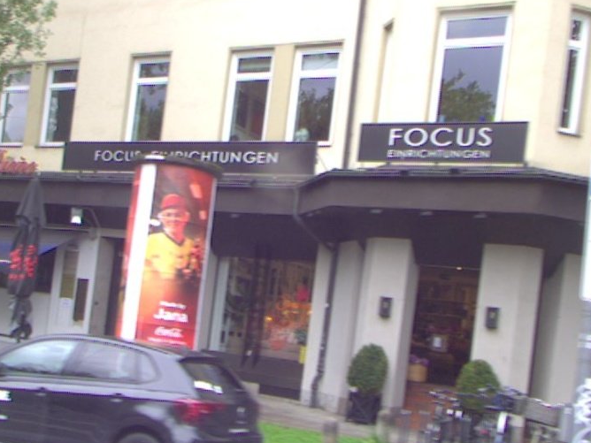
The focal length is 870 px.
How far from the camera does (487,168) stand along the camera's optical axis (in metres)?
16.9

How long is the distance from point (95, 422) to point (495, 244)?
10292mm

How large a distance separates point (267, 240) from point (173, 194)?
616 centimetres

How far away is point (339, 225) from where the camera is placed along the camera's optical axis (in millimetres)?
18608

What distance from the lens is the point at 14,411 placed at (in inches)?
327

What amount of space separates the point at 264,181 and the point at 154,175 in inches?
223

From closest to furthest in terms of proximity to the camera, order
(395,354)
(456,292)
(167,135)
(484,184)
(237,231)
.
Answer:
1. (484,184)
2. (395,354)
3. (237,231)
4. (167,135)
5. (456,292)

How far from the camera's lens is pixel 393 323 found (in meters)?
17.2

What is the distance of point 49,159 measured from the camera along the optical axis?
2368cm

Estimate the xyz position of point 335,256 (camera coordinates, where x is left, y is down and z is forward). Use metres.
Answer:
(-0.86, 0.76, 19.24)

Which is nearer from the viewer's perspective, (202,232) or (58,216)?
(202,232)

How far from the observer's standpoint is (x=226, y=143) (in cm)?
2131

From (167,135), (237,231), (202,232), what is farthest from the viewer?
(167,135)

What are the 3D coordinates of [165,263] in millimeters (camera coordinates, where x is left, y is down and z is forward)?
(2142, 663, 14122)

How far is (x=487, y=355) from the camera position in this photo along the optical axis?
53.4ft

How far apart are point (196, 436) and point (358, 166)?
11847mm

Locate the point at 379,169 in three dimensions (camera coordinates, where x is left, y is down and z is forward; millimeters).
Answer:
(-1520, -914, 16710)

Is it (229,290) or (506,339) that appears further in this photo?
(229,290)

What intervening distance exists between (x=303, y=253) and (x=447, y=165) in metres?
4.17

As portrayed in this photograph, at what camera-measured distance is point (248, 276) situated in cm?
2274

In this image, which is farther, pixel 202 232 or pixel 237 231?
pixel 237 231

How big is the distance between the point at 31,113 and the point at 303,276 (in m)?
9.01

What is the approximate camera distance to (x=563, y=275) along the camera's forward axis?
1660cm
